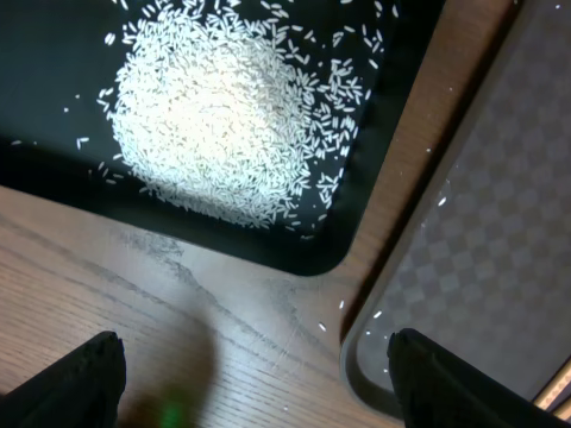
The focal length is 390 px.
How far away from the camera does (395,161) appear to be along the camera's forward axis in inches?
10.07

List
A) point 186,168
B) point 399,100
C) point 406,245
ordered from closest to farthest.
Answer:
point 399,100 < point 186,168 < point 406,245

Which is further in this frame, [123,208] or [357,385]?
[357,385]

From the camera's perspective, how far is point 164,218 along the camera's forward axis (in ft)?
0.786

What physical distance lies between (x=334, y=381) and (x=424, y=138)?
0.606 ft

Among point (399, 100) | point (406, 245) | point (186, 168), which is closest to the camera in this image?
point (399, 100)

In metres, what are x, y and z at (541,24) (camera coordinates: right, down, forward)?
(0.150, -0.112, 0.239)

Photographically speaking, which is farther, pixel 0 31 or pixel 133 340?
pixel 133 340

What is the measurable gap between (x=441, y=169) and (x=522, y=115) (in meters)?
0.058

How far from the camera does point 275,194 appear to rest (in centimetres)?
25.3

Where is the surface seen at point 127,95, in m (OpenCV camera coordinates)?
(-0.098, -0.074, 0.233)

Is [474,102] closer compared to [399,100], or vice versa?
[399,100]

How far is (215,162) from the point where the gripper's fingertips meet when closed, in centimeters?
16.6

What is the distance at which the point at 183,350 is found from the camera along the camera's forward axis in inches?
11.03

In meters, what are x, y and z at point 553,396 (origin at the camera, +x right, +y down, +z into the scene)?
(0.196, 0.134, 0.298)

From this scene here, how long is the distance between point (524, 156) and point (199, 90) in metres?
0.208

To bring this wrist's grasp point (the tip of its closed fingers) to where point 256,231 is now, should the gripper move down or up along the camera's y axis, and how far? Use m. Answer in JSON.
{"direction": "up", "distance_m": 0.022}

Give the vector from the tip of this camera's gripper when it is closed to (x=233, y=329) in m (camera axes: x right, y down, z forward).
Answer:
(-0.029, 0.050, 0.184)

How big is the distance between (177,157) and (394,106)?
0.434ft

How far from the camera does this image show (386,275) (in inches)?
10.52

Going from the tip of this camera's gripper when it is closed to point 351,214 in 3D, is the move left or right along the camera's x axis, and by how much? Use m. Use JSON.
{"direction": "right", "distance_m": 0.048}

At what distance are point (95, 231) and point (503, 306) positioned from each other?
11.33 inches

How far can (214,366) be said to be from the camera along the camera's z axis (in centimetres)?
28.5

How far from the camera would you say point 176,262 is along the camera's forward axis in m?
0.264

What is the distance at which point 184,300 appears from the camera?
0.889ft

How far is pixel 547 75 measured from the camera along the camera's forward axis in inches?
9.70
